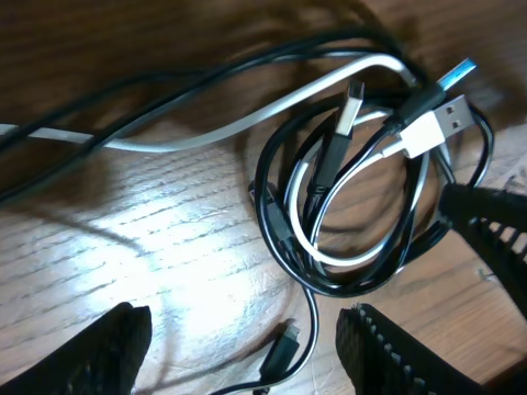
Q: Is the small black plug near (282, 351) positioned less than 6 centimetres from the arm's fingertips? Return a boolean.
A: false
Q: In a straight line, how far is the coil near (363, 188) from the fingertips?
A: around 94 millimetres
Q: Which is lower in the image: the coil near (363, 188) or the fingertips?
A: the fingertips
